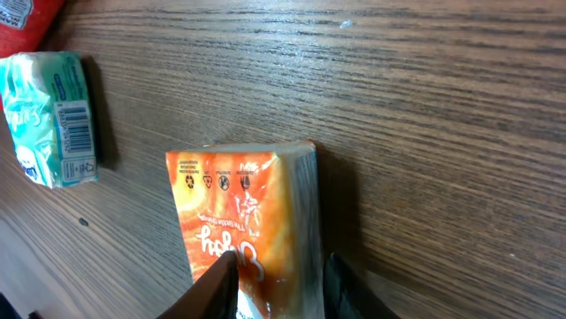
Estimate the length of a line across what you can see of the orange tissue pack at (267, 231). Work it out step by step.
True size ≈ 5.0 cm
Opposite edges: (182, 237), (319, 228)
Size in the image = sqrt((319 - 182)^2 + (237 - 228)^2) = 137 px
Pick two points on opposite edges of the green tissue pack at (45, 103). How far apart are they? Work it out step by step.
True size ≈ 7.1 cm
Opposite edges: (36, 52), (62, 187)
Size in the image = sqrt((62 - 36)^2 + (187 - 52)^2) = 137 px
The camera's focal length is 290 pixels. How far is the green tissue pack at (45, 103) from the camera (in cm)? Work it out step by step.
Depth = focal length * true size / size in the image = 290 * 7.1 / 137 = 15.0 cm
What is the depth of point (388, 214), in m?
0.09
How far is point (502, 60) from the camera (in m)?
0.07
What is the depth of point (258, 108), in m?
0.11
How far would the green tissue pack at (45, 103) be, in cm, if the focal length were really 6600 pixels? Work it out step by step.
Depth = focal length * true size / size in the image = 6600 * 7.1 / 137 = 342.0 cm
